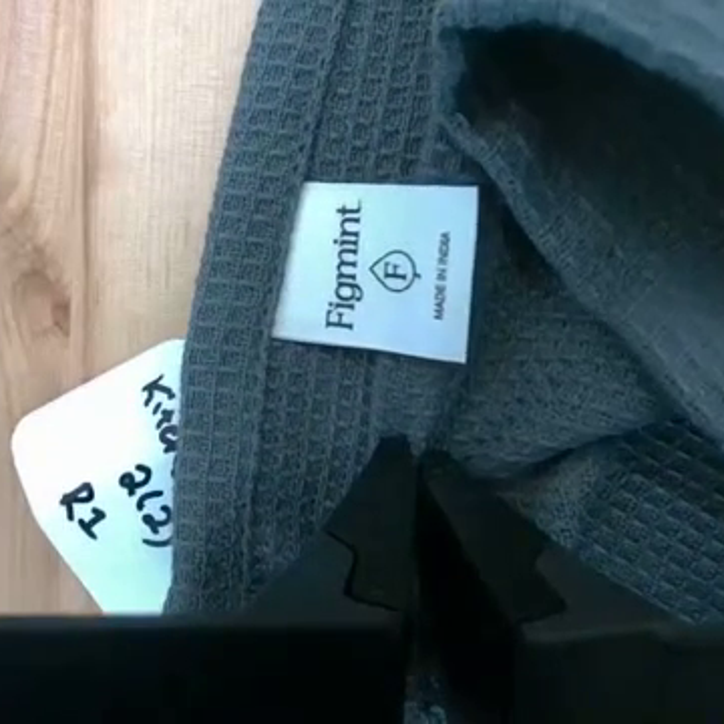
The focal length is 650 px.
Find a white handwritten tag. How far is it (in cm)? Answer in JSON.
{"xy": [111, 501], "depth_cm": 11.0}
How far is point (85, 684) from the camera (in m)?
0.035
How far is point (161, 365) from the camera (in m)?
0.109
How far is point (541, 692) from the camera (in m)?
0.054
